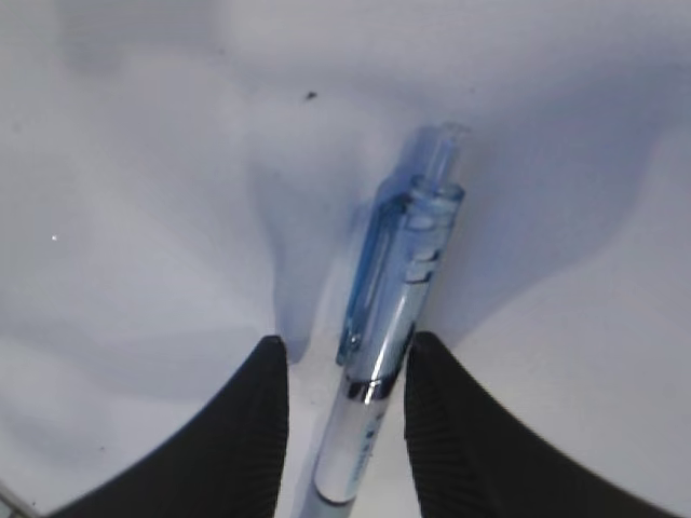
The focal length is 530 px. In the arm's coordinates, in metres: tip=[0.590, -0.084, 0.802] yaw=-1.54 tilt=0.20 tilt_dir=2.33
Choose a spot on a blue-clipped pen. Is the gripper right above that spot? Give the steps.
Blue-clipped pen: pixel (391, 312)
Spot straight below the gripper: (342, 349)
Offset right in the picture ≈ 0.010 m
Offset up in the picture ≈ 0.016 m
Picture right, in the arm's axes = (cos(yaw), sin(yaw)) = (cos(-1.54), sin(-1.54)) = (0.031, -1.000)
Picture up, in the arm's axes = (-sin(yaw), cos(yaw)) = (1.000, 0.031)
Move = offset right · picture right + offset up · picture up = 0.010 · (0.031, -1.000) + 0.016 · (1.000, 0.031) = (0.016, -0.010) m
Target = tip + move = (0.590, -0.084) + (0.016, -0.010) = (0.606, -0.094) m
Distance to move = √(0.016² + (-0.010)²) = 0.019 m
Lined up (within 0.02 m)? 0.019 < 0.02, so yes
